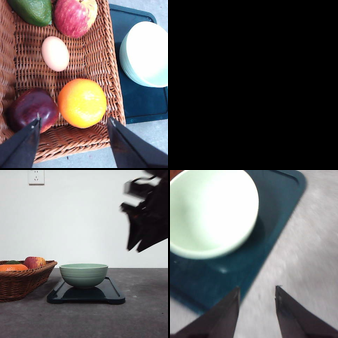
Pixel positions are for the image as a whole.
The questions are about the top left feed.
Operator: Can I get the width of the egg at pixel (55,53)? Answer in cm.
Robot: 4.2 cm
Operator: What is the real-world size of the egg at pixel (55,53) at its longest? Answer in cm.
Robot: 5.9 cm
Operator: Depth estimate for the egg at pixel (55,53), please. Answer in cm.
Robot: 25.0 cm
